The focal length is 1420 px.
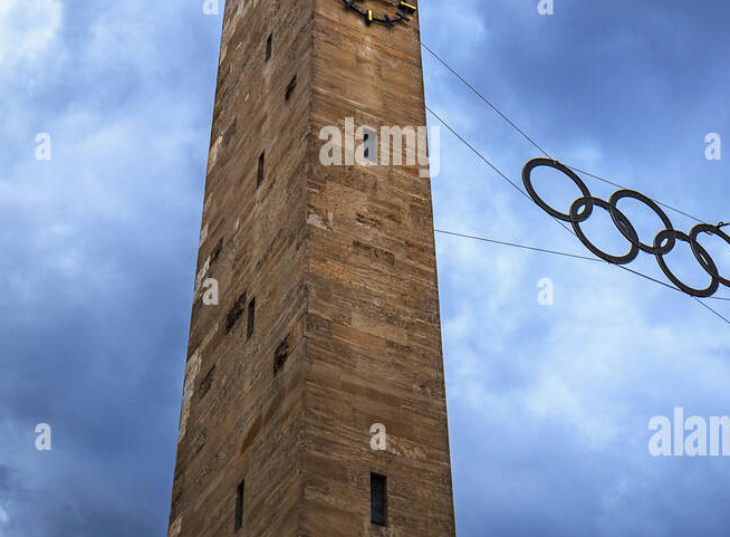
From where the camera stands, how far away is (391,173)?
77.8ft

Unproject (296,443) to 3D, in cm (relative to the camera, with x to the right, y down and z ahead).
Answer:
(-94, 238, 1949)

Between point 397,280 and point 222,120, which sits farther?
point 222,120

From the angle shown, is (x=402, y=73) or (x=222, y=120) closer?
(x=402, y=73)

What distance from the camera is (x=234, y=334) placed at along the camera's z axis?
942 inches

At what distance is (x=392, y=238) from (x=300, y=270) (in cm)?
192

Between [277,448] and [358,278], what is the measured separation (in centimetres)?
306

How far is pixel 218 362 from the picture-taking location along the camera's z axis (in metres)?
24.4

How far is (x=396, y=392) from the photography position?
2070 centimetres

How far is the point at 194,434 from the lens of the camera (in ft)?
80.5

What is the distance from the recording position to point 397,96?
25049 mm

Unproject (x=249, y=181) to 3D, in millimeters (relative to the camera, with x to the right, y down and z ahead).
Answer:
(-2122, -1600, 26007)

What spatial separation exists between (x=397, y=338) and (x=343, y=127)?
4.29 m

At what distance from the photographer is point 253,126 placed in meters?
27.1

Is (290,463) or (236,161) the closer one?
(290,463)

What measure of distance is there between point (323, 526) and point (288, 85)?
31.2ft

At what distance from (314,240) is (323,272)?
60 cm

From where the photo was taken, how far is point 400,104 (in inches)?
983

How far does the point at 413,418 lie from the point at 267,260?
14.0ft

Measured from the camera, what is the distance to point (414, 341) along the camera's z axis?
70.8 ft

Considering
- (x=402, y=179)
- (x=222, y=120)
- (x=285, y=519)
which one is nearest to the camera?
(x=285, y=519)

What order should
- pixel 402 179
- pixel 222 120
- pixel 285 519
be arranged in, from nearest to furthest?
pixel 285 519, pixel 402 179, pixel 222 120

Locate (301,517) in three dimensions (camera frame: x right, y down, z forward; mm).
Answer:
(-818, 3222, 18578)
